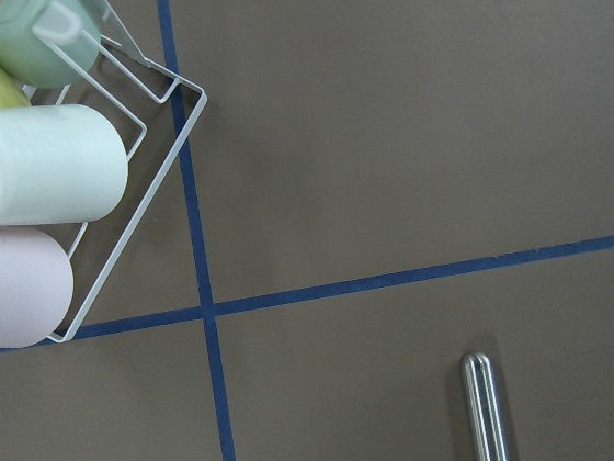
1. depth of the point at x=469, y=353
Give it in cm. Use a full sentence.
In camera coordinates, the point at x=469, y=353 has a depth of 39.2 cm.
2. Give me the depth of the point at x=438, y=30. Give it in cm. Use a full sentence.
The distance between the lens and the point at x=438, y=30 is 43.0 cm.
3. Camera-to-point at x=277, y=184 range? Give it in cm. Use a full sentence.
Relative to the camera, the point at x=277, y=184 sits at a depth of 41.4 cm.
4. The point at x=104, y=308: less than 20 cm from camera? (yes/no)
No
